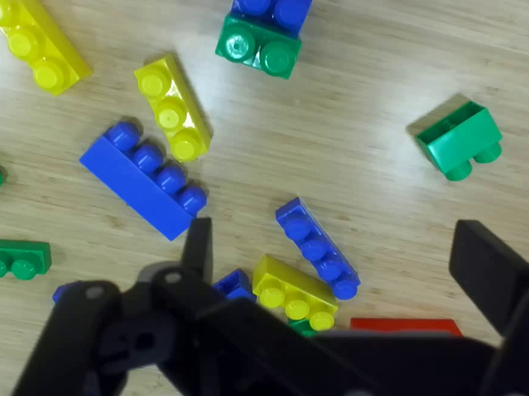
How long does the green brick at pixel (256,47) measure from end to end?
Around 2.4in long.
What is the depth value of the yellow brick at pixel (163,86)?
That's 15.1in.
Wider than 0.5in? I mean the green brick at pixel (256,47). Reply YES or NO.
YES
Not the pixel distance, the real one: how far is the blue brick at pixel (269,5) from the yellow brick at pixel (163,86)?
About 4.4in apart.
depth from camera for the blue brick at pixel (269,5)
I'd estimate 14.3in.
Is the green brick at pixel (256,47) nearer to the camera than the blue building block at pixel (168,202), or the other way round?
Closer: the green brick
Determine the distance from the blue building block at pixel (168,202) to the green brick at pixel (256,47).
7.4in or so.
